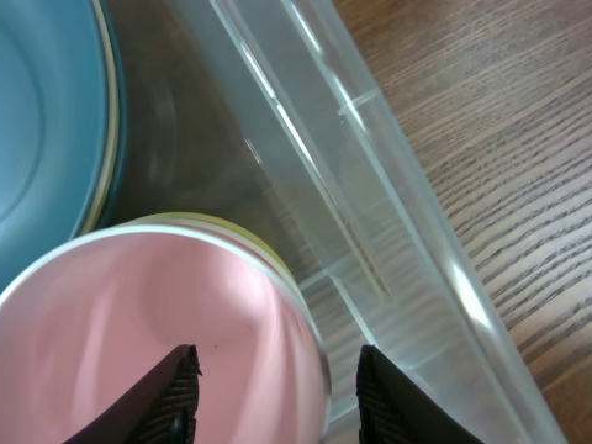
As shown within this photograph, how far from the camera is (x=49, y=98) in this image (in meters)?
0.161

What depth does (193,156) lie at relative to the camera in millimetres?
204

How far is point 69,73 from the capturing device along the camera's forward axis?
0.499 ft

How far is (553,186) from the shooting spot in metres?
0.224

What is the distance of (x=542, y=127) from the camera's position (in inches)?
8.67

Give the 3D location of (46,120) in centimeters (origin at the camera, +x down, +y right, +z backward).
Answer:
(-4.3, -10.5, -16.3)

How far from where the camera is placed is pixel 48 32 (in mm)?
153

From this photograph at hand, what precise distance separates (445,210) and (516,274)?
0.056 m

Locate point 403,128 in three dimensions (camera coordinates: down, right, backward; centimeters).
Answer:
(-4.9, 5.7, -21.3)

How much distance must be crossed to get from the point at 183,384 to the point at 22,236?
0.130 metres

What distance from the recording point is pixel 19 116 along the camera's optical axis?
0.166 m

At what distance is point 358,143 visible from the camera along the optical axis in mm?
212

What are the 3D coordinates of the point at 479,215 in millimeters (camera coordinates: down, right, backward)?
(-4, 100, -222)

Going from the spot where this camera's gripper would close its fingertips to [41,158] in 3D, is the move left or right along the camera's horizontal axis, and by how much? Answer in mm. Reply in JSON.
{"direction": "left", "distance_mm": 104}

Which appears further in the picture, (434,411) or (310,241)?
(310,241)

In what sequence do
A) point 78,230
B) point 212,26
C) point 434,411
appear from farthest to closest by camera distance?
point 212,26
point 78,230
point 434,411

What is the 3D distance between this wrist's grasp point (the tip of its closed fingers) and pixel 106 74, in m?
0.105

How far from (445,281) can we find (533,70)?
12.2 centimetres

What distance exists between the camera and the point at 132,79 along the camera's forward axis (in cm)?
19.8

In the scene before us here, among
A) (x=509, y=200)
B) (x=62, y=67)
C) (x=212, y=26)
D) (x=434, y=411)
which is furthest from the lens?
(x=509, y=200)

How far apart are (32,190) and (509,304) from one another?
9.82 inches

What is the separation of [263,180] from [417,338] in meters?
0.123

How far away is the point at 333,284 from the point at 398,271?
37mm

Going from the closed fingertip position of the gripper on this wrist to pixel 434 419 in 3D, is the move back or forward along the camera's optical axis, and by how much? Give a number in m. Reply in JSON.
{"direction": "back", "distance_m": 0.033}

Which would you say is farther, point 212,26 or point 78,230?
point 212,26

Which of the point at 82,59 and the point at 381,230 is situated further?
the point at 381,230

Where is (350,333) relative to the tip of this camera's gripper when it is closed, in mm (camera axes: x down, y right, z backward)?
(28, 35, -127)
